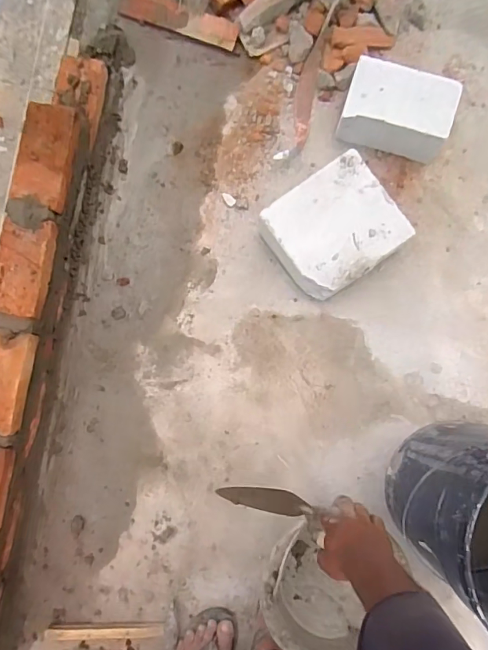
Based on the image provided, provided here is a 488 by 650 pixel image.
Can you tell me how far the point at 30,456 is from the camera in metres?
0.882

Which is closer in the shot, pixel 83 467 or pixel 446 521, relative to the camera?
pixel 446 521

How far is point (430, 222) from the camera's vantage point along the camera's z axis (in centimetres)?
96.4

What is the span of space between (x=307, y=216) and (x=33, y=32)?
1.245 metres

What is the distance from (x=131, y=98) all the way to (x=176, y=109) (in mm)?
99

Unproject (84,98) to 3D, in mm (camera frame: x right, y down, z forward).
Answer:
(-310, -436, 929)

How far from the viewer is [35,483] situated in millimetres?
883

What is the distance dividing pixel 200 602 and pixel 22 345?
1.957 feet

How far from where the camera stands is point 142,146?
98.9 centimetres

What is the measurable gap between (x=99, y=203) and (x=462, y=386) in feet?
2.729

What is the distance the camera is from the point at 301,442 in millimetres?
920

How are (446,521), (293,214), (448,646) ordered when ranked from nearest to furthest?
(448,646) < (446,521) < (293,214)

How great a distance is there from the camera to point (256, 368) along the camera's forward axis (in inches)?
36.56

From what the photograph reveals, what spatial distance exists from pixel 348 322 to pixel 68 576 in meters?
0.757

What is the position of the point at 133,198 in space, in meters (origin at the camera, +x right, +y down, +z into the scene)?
(-0.230, -0.260, 0.975)

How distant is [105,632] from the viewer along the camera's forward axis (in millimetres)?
834

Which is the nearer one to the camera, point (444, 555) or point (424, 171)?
point (444, 555)

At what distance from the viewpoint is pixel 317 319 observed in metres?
0.939

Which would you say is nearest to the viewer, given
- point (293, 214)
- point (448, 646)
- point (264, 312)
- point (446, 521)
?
point (448, 646)

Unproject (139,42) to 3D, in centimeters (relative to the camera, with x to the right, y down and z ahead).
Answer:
(-21.8, -58.4, 100.7)

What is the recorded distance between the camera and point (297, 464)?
91.3cm

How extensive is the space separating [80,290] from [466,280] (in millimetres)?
790

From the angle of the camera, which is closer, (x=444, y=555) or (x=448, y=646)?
(x=448, y=646)
